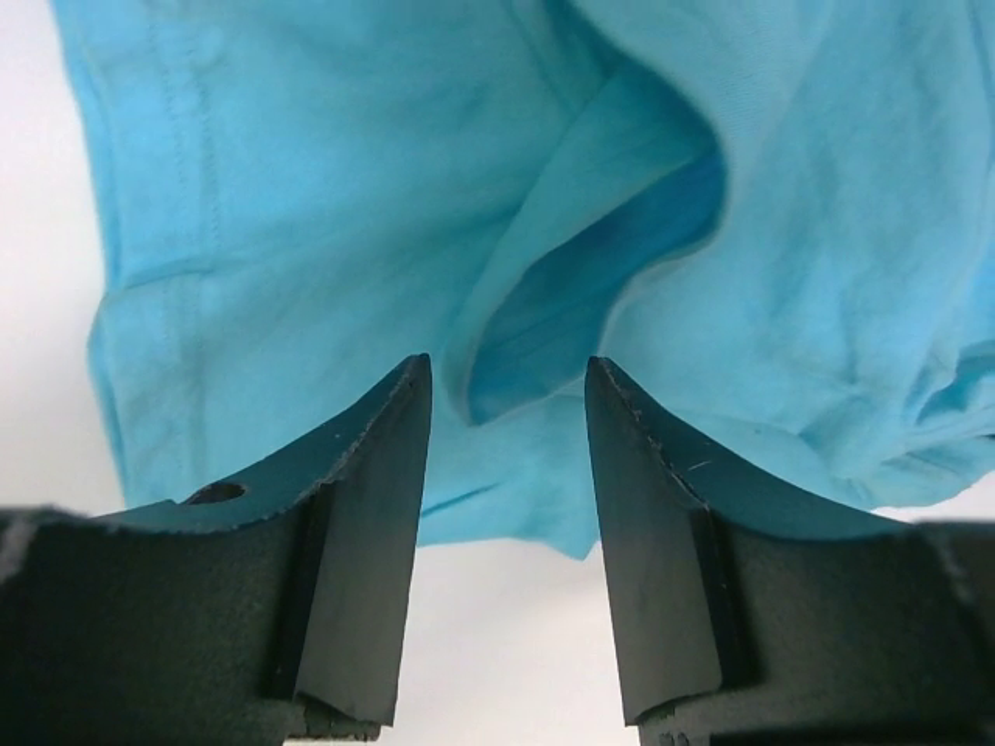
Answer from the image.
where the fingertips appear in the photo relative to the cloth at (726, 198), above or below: Below.
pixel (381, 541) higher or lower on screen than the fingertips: Lower.
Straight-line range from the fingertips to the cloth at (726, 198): 8 cm.
